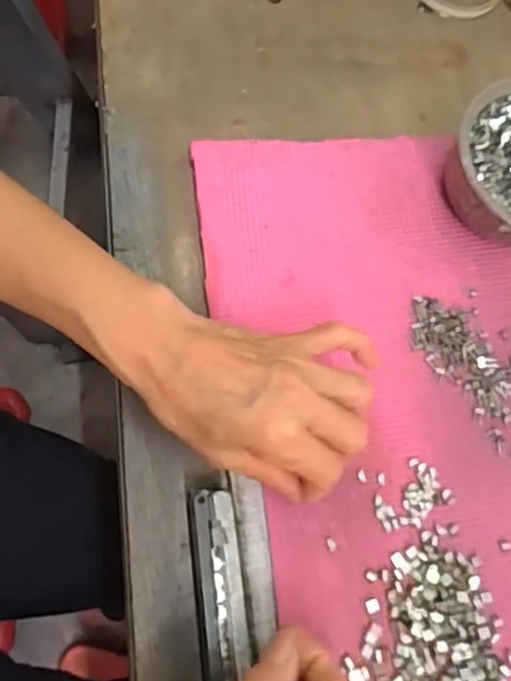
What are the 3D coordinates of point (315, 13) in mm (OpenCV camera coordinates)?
(46, -263, 474)

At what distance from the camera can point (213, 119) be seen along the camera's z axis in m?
0.434

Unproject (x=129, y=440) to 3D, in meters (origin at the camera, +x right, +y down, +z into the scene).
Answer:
(-0.078, 0.056, 0.381)

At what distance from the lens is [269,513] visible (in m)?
0.384

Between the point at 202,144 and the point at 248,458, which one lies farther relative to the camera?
the point at 202,144

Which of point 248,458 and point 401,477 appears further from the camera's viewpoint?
point 401,477

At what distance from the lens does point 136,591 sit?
37.3 cm

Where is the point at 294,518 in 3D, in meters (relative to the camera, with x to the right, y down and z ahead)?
(0.019, 0.097, 0.389)

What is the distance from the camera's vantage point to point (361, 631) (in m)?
0.384

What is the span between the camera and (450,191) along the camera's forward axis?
430 mm

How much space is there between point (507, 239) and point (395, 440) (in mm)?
164

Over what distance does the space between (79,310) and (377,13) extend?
1.164ft

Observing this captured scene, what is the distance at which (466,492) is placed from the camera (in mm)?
415

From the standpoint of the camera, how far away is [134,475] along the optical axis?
38.0cm

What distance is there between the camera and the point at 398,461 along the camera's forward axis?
16.09 inches

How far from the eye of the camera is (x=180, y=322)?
32.9cm

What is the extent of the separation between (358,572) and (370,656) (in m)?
0.041

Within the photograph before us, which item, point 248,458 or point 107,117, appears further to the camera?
point 107,117

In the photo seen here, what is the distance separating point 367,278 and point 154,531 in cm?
20.7

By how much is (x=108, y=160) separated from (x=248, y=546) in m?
0.261

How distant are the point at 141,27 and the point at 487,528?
0.406 m
